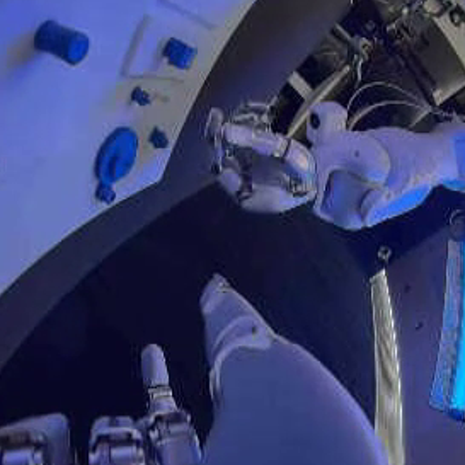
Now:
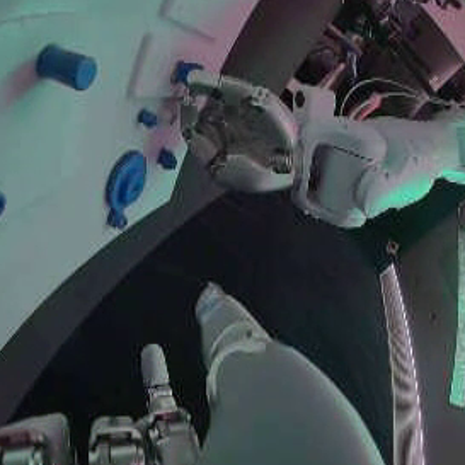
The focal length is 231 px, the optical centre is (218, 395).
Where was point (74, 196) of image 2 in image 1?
[63, 166]
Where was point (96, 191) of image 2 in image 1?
[85, 163]
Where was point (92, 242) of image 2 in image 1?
[80, 214]
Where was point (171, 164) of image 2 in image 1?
[162, 144]
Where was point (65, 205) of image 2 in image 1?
[54, 174]
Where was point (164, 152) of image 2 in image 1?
[156, 132]
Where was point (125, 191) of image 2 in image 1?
[114, 166]
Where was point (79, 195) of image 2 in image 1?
[68, 165]
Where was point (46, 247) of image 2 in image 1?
[34, 214]
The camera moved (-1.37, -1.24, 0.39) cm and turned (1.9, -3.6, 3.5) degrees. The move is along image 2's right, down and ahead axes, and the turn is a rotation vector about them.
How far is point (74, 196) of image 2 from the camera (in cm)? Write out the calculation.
Match in image 1: (63, 166)
Lens distortion: too large to triangulate
Estimated depth: about 16.2 cm
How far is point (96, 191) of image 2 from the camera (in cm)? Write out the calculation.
Match in image 1: (85, 163)
Lens distortion: too large to triangulate
Estimated depth: about 18.6 cm
